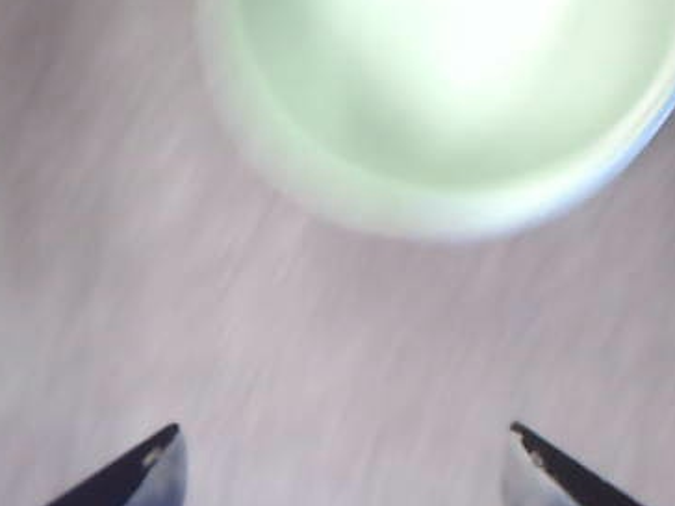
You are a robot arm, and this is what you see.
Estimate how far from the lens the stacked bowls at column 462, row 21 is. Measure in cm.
~31.0 cm
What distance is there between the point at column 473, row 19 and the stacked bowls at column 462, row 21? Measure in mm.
~4 mm
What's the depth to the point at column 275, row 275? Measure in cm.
~34.1 cm
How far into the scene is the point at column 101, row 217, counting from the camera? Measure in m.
~0.378 m
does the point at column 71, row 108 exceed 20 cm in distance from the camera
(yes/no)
Yes
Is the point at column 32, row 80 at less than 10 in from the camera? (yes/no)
No
